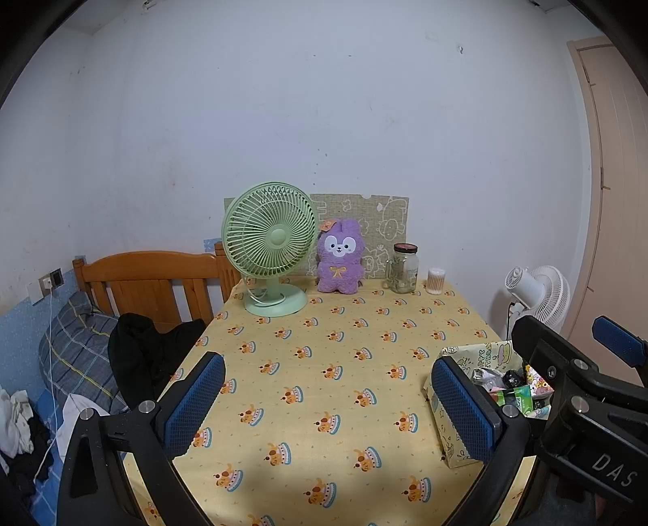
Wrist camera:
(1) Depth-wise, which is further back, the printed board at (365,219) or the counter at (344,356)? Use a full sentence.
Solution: Out of the printed board at (365,219) and the counter at (344,356), the one further from the camera is the printed board.
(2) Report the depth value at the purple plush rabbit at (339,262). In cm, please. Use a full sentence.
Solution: From the viewpoint of this photo, the purple plush rabbit at (339,262) is 71.6 centimetres away.
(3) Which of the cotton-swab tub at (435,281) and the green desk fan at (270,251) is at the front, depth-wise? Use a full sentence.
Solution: Depth-wise, of the cotton-swab tub at (435,281) and the green desk fan at (270,251), the nearer is the green desk fan.
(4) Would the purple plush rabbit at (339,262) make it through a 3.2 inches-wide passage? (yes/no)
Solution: No
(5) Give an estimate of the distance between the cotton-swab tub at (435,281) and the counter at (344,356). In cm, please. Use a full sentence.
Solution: The straight-line distance between the cotton-swab tub at (435,281) and the counter at (344,356) is 41.5 centimetres.
